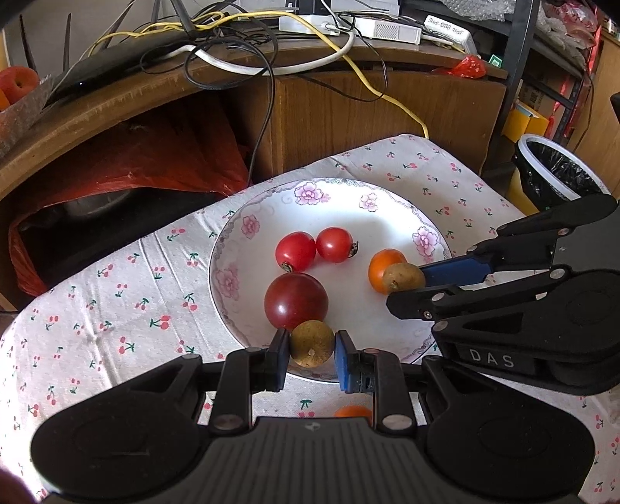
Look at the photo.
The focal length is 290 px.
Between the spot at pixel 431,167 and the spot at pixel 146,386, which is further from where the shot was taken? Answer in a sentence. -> Of the spot at pixel 146,386 and the spot at pixel 431,167, the one sitting further away is the spot at pixel 431,167.
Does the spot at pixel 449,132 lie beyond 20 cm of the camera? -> yes
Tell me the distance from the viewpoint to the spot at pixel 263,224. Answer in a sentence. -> The estimated depth of the spot at pixel 263,224 from the camera is 24.3 cm.
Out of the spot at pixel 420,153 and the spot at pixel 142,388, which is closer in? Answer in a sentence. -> Between the spot at pixel 420,153 and the spot at pixel 142,388, the lens is nearest to the spot at pixel 142,388.
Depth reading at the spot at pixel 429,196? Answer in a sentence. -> The spot at pixel 429,196 lies at roughly 29.6 cm from the camera.
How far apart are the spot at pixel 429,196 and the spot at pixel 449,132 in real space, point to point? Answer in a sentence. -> distance from the spot at pixel 429,196 to the spot at pixel 449,132 is roughly 19.1 cm
